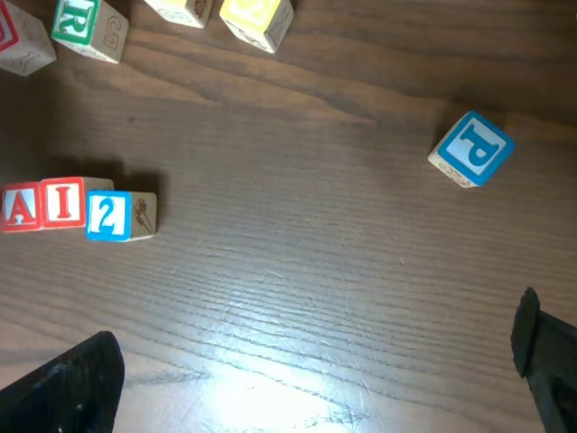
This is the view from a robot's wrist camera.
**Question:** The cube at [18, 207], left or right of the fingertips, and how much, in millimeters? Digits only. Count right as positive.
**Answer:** -183

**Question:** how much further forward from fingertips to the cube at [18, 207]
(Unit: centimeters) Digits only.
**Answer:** 14.9

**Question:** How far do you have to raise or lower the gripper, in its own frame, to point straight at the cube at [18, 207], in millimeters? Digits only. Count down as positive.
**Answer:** 25

